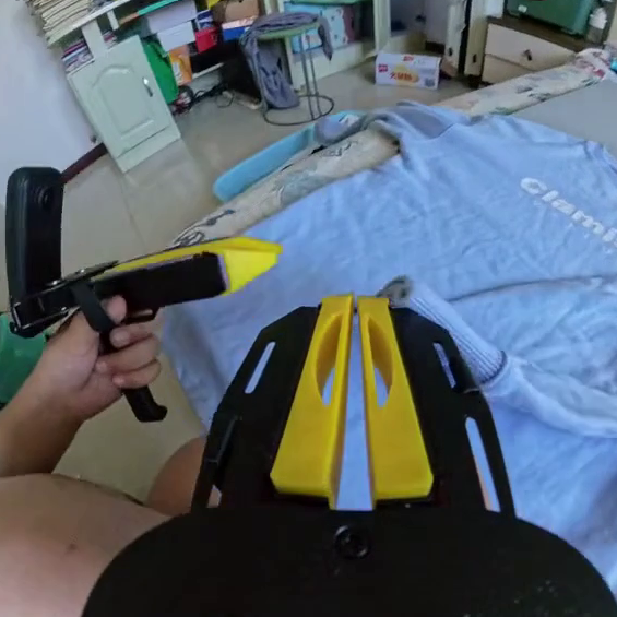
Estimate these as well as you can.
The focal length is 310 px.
1. Report the depth value at the spot at pixel 560,168. A rough figure will do.
Depth: 44 cm.
2. Guess how far the spot at pixel 537,347 is from the lens. A rough figure will do.
Roughly 29 cm from the viewpoint.
3. The spot at pixel 267,84 is how far from the camera? A rough figure will do.
I'd estimate 190 cm.
4. Camera distance of the spot at pixel 534,478? A rough figure will do.
I'd estimate 23 cm.
5. Is the spot at pixel 471,217 located more distant from the camera compared to the spot at pixel 87,238?
no
